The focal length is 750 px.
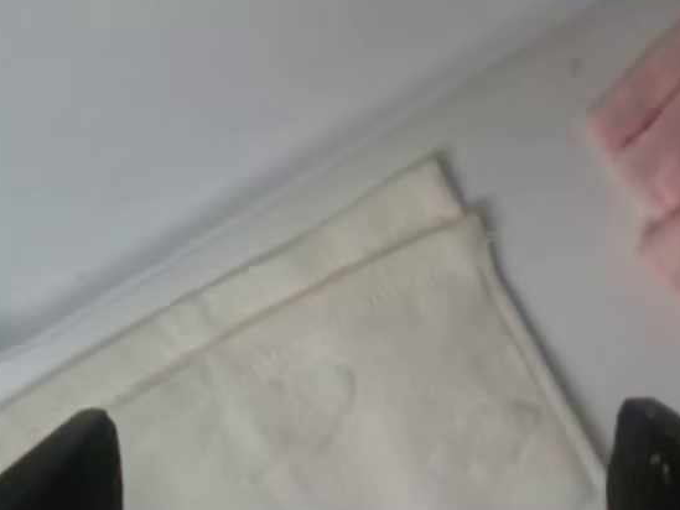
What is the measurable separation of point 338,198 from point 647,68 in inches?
3.98

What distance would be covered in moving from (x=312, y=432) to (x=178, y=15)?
12.9cm

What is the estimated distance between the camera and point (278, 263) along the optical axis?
0.728 ft

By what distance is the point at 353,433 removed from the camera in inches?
9.37

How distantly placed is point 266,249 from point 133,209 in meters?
0.039

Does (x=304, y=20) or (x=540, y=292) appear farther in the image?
(x=540, y=292)

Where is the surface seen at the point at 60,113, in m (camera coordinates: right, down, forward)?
(-0.074, -0.037, 0.198)

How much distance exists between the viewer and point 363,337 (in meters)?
0.232

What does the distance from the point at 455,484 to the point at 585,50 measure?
5.57 inches

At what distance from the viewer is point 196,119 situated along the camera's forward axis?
205 mm

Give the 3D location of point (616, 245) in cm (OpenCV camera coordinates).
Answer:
(8.8, -0.3, 24.3)

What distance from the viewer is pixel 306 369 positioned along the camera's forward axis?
0.230 m

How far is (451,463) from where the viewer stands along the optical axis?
0.808ft

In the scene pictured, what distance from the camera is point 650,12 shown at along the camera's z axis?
0.225 meters

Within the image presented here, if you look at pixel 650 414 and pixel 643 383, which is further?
pixel 643 383

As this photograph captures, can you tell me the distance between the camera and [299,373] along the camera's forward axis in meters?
0.230

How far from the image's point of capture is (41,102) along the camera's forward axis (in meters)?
0.196

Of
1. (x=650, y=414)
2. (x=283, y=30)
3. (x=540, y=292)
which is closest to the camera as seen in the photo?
(x=650, y=414)

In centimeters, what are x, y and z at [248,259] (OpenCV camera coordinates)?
(-2.7, 0.1, 22.0)

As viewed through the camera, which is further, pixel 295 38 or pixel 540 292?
pixel 540 292

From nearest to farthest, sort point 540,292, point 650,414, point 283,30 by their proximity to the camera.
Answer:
1. point 650,414
2. point 283,30
3. point 540,292
